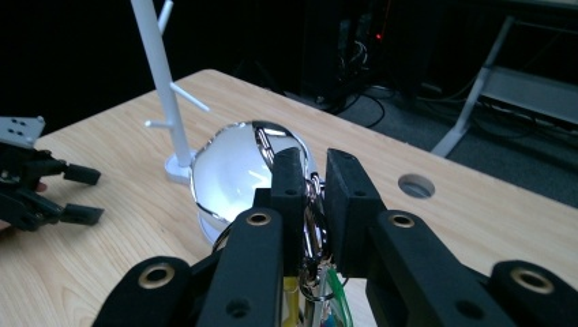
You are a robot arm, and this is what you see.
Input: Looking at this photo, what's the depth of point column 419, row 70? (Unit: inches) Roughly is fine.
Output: Around 58 inches
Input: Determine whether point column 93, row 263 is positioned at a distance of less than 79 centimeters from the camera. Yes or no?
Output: Yes
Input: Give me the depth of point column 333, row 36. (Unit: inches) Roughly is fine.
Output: Around 61 inches
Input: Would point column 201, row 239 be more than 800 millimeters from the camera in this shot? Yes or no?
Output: No
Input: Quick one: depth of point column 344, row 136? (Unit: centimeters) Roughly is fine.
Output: Around 50 centimeters
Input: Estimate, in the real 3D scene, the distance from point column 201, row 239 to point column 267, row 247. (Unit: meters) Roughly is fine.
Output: Around 0.31 meters
